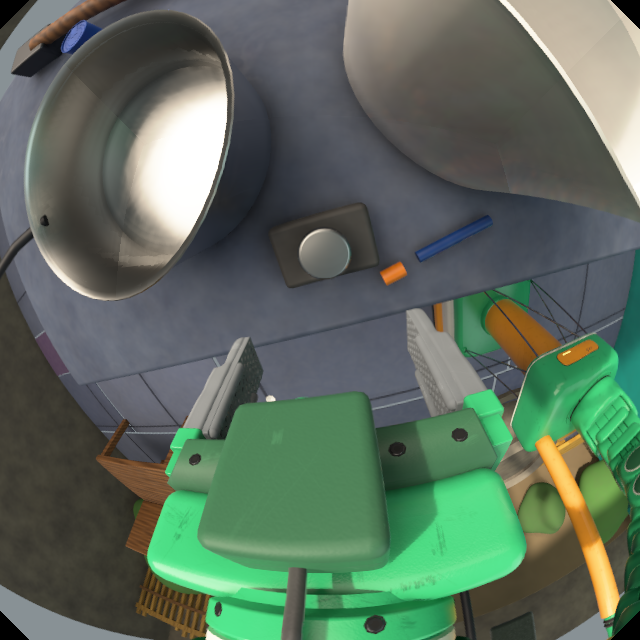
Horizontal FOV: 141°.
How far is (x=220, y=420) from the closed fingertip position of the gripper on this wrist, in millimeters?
81

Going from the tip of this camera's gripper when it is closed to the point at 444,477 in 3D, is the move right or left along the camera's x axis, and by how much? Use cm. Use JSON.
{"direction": "right", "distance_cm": 2.5}

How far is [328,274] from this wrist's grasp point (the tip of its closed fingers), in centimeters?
12.9

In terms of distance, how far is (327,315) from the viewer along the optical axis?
1.200 feet

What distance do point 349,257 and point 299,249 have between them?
0.052m

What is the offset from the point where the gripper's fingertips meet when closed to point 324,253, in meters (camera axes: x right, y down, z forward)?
(-0.002, -0.082, 0.102)

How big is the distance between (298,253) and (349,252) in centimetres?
5.2

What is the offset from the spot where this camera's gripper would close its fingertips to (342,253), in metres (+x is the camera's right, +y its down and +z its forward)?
(0.017, -0.082, 0.102)

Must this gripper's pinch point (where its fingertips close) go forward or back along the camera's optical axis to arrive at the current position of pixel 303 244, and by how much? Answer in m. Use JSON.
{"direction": "forward", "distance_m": 0.098}

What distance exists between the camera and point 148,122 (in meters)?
0.228

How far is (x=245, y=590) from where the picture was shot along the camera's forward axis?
0.032m

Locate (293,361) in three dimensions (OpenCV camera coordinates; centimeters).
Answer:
(-14.6, 22.9, 141.9)

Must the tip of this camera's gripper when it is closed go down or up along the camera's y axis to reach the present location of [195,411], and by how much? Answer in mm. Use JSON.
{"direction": "down", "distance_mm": 27}

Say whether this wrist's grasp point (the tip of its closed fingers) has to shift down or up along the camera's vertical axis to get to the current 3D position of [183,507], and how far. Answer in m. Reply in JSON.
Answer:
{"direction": "down", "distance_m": 0.037}

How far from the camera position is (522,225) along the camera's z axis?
286mm

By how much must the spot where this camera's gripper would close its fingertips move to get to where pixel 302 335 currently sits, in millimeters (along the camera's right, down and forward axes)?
(-32, 9, 227)

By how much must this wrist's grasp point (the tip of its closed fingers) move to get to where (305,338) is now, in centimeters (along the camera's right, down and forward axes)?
(-8.1, 8.2, 118.9)

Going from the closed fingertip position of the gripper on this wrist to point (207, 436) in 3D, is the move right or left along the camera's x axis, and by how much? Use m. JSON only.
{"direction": "left", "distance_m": 0.052}

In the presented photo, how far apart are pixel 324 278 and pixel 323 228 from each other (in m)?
0.053

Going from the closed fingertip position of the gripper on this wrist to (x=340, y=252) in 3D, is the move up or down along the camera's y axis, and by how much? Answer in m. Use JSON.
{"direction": "up", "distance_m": 0.083}
